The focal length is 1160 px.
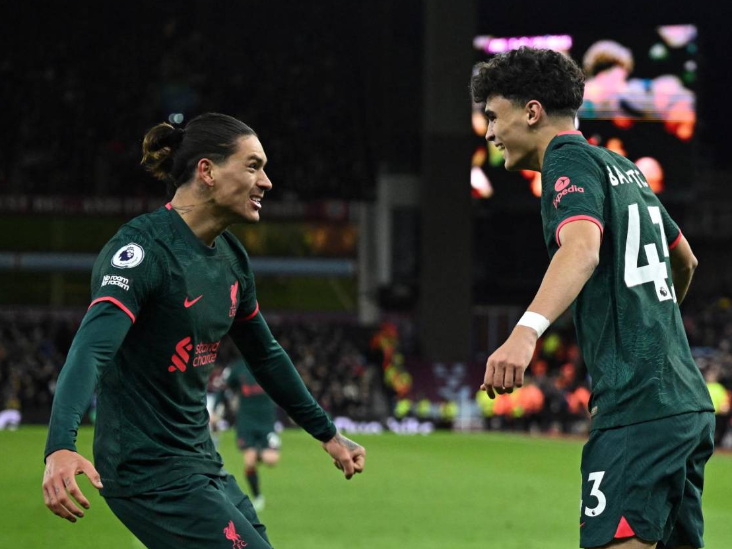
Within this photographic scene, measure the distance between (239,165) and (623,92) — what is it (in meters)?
27.7

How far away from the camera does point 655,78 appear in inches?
1229

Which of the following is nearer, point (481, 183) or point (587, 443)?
point (587, 443)

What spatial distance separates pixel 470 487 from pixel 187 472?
507 inches

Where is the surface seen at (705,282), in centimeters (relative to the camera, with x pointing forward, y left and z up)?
(4264, -1253, -28)

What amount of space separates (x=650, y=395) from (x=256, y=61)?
128 ft

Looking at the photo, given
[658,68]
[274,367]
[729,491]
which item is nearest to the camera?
[274,367]

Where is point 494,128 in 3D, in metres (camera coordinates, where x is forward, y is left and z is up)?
(4.15, -0.46, 0.52)

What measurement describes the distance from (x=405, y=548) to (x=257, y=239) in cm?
3038

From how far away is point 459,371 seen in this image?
3700 cm

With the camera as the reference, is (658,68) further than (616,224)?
Yes

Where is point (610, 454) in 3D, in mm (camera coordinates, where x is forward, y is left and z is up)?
(3816, -805, -595)

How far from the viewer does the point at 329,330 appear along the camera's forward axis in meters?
38.0

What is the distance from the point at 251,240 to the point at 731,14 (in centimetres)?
1835

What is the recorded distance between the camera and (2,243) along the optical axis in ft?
127

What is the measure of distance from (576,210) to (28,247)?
37176 millimetres

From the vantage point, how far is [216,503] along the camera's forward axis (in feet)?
13.2

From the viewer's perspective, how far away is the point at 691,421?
388cm

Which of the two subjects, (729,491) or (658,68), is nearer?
(729,491)

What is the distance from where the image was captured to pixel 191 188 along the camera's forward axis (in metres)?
4.31

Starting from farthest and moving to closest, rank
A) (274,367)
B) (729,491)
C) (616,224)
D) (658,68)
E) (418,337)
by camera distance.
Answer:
(418,337), (658,68), (729,491), (274,367), (616,224)

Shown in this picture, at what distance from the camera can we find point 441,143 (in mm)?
35376

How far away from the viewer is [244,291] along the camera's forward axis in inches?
176
